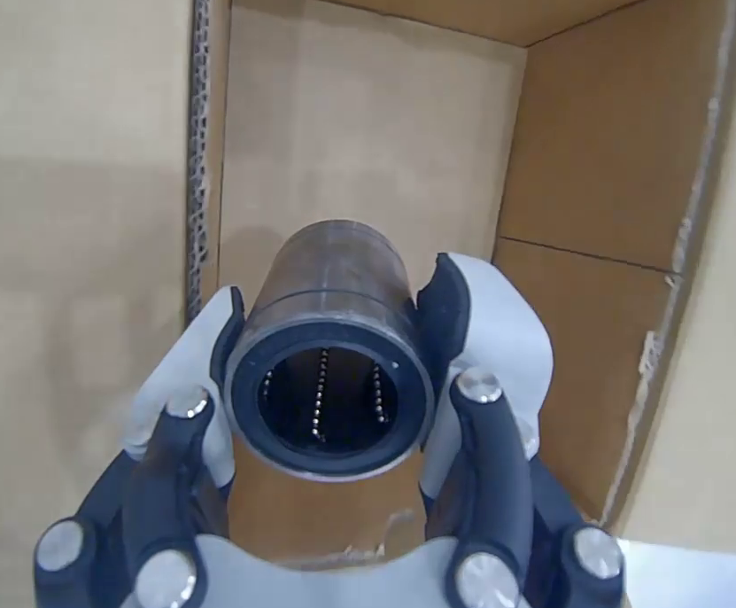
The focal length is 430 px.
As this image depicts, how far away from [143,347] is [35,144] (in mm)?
69

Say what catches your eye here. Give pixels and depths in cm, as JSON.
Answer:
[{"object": "box", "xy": [588, 152], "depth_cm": 26.8}, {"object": "bearing", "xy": [331, 364], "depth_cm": 11.8}]

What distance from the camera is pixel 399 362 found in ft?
0.319

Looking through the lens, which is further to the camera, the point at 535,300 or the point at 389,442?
the point at 535,300

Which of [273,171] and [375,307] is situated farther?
[273,171]

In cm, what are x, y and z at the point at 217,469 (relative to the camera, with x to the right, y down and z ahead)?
(-3.2, 3.5, 8.6)

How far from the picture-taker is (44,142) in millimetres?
109

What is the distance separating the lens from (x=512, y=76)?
314 millimetres

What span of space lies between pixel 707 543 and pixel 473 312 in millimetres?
255

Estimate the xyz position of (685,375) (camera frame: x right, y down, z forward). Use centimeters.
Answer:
(16.2, 3.7, 21.9)

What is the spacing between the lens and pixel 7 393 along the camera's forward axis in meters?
0.122

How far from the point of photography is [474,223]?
0.338 meters

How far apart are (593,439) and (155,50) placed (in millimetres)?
284

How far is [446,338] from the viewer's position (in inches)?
3.98

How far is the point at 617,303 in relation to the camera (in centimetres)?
24.5

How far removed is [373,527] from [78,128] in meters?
0.222

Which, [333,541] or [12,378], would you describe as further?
[333,541]

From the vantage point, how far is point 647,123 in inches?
9.08
